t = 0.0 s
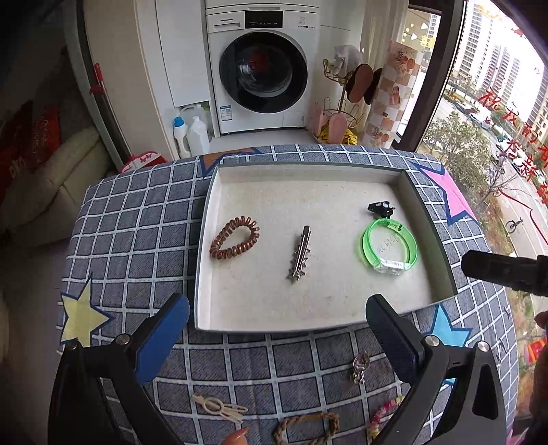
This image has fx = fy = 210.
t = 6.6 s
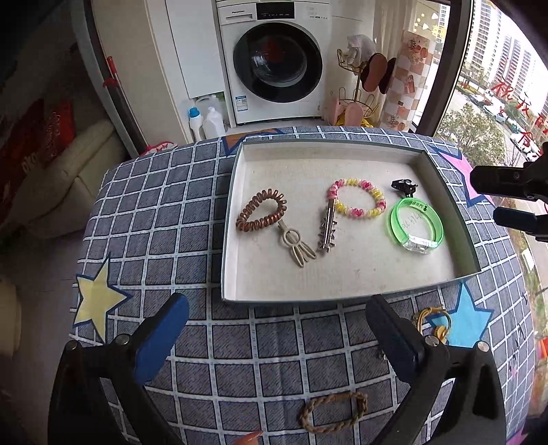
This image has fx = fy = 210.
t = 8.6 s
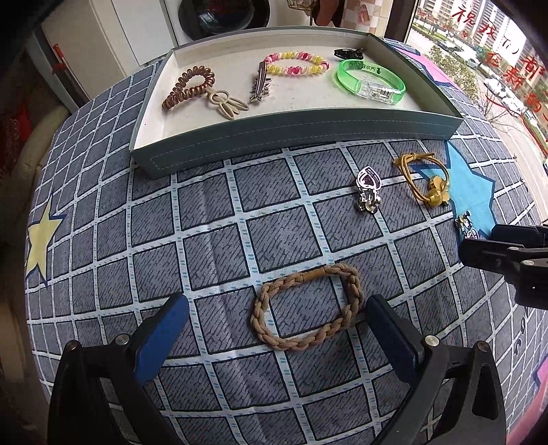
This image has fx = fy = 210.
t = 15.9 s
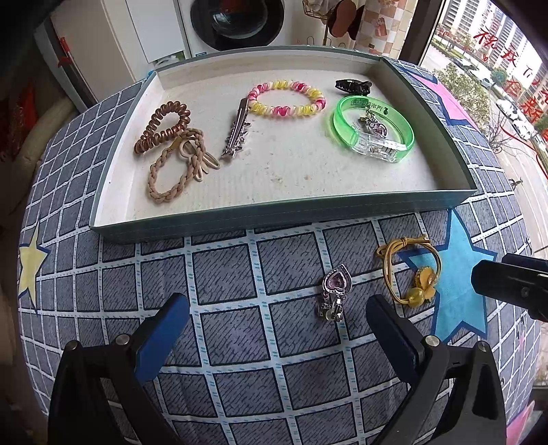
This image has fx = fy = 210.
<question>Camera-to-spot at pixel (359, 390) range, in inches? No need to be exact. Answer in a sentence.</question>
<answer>The distance from the camera to the spot at pixel (359, 390) is 4 inches.</answer>
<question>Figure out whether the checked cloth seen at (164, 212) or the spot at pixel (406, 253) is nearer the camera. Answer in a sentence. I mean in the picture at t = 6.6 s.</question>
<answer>In the comparison between the spot at pixel (406, 253) and the checked cloth seen at (164, 212), the closer to the camera is the spot at pixel (406, 253).</answer>
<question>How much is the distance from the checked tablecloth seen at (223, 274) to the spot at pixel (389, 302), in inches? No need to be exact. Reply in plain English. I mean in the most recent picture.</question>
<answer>Straight-line distance, the checked tablecloth seen at (223, 274) to the spot at pixel (389, 302): 4 inches.</answer>
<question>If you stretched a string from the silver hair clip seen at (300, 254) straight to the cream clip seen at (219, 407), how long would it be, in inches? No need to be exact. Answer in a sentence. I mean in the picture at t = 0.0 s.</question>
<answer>Measured in 3D, the distance from the silver hair clip seen at (300, 254) to the cream clip seen at (219, 407) is 7 inches.</answer>
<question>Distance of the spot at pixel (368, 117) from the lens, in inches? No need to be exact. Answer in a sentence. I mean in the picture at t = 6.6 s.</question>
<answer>Looking through the camera, the spot at pixel (368, 117) is about 47 inches away.</answer>
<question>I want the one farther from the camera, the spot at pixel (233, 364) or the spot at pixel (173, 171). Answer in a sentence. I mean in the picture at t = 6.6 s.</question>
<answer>Of the spot at pixel (233, 364) and the spot at pixel (173, 171), the camera is farther from the spot at pixel (173, 171).</answer>
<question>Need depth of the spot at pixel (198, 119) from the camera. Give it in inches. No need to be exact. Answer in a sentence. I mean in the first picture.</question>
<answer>The distance between the camera and the spot at pixel (198, 119) comes out to 41 inches.</answer>
